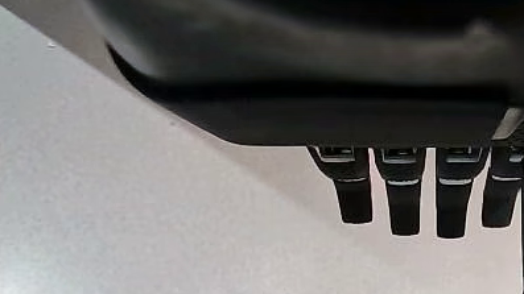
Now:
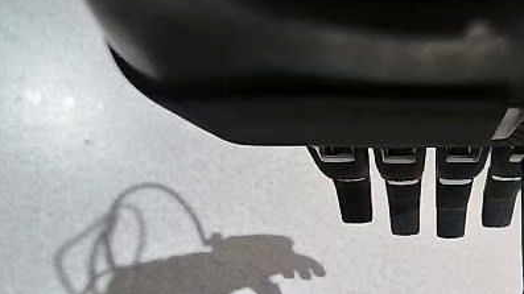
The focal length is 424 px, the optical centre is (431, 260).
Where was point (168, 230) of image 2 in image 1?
out of view
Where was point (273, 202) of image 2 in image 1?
out of view
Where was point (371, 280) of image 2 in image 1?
out of view
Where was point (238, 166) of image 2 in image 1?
out of view
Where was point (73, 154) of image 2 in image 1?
out of view
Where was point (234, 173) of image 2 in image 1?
out of view
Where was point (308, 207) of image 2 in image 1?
out of view
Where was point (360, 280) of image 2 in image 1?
out of view
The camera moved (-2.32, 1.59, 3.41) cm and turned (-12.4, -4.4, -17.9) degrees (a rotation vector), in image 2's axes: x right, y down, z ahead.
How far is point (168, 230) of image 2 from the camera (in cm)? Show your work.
Same point in image 1: out of view, so can't triangulate
Depth by eye ≈ 54.3 cm
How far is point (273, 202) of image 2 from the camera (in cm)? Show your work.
Same point in image 1: out of view, so can't triangulate
Depth by eye ≈ 61.3 cm
